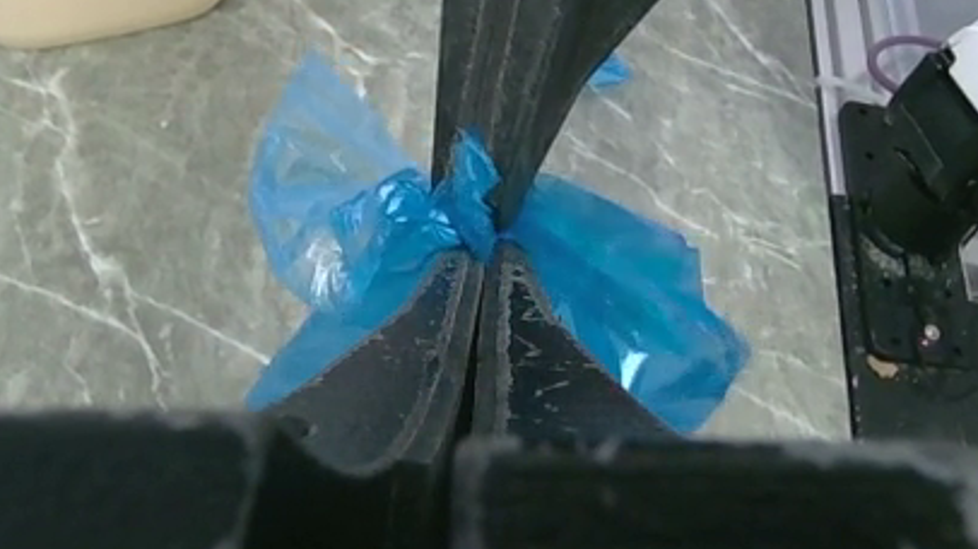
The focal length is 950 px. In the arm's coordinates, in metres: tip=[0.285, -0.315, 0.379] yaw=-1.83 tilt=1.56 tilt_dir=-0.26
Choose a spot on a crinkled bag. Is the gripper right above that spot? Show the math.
Crinkled bag: at (632, 287)
Where the gripper would land: (491, 259)
Error right in the image ≈ 0.026 m
Error up in the image ≈ 0.006 m (measured parallel to the ground, though from here the point appears below the landing spot)
Image right, in the arm's axes = (cos(yaw), sin(yaw)) = (cos(-1.83), sin(-1.83)) = (-0.256, -0.967)
Image up, in the arm's axes = (-sin(yaw), cos(yaw)) = (0.967, -0.256)
Move = error right × image right + error up × image up = 0.026 × (-0.256, -0.967) + 0.006 × (0.967, -0.256) = (-0.001, -0.027) m
Goal = tip + move = (0.285, -0.315) + (-0.001, -0.027) = (0.284, -0.342) m
Distance to move = √((-0.001)² + (-0.027)²) = 0.027 m
Lined up (within 0.02 m)? 0.027 ≥ 0.02, so no
